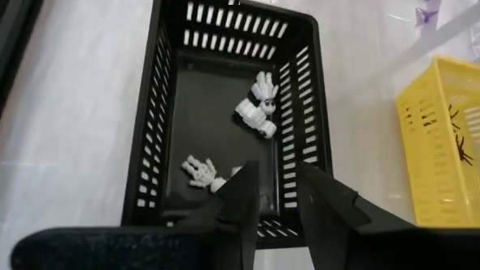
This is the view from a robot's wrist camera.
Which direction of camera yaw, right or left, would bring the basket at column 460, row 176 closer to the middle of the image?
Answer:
right
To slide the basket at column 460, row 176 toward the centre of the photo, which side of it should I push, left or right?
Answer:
right
